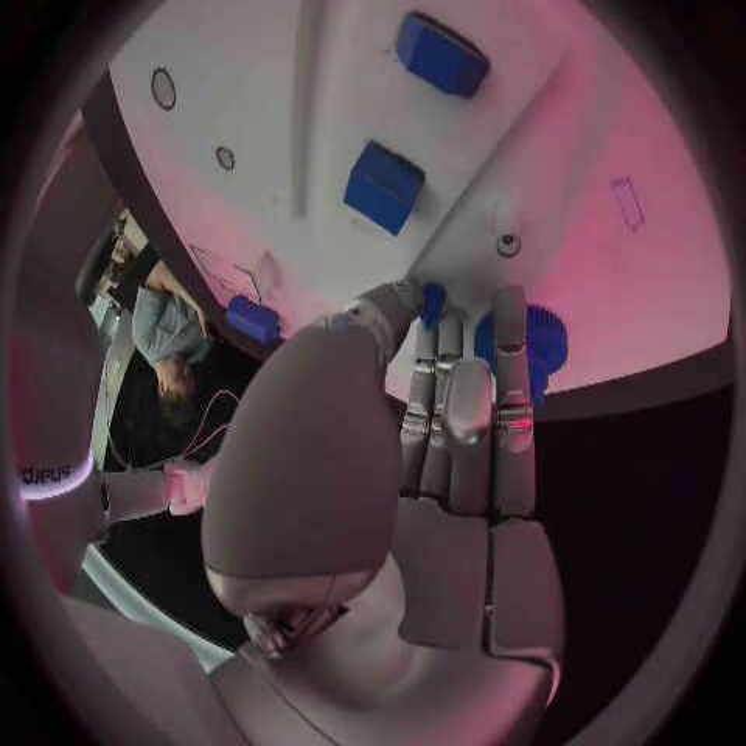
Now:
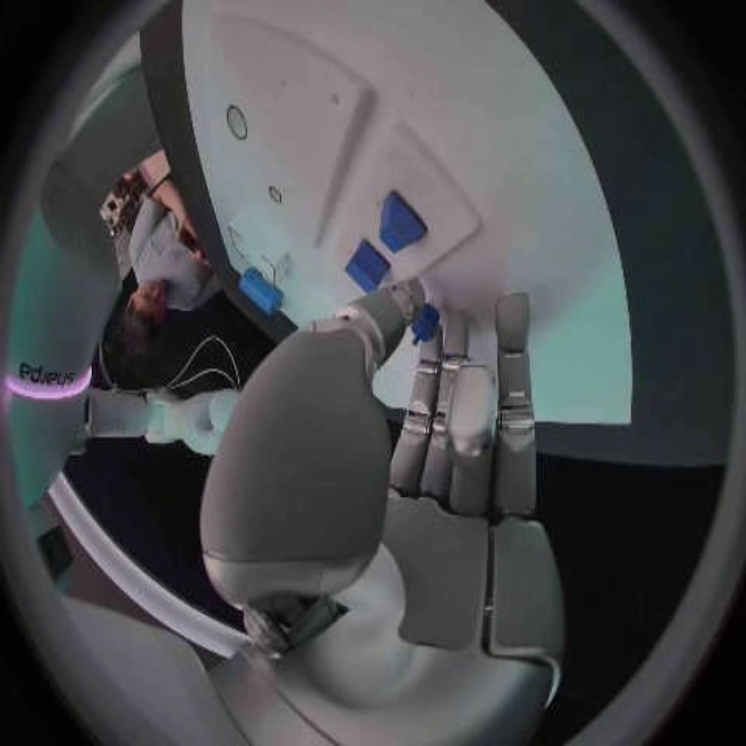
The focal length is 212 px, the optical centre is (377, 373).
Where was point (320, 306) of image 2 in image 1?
[324, 311]
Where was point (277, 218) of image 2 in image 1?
[237, 196]
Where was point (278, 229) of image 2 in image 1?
[244, 213]
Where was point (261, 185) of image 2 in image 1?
[208, 154]
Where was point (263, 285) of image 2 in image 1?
[251, 310]
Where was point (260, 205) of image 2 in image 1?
[215, 192]
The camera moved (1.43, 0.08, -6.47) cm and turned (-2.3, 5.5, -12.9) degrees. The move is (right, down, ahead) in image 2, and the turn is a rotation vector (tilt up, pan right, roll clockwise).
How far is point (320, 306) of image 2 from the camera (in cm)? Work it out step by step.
Same point in image 1: (324, 311)
Lens distortion: too large to triangulate
Depth by eye ≈ 23.6 cm
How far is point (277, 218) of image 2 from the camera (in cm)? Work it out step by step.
Same point in image 1: (237, 196)
Lens distortion: too large to triangulate
Depth by eye ≈ 14.1 cm
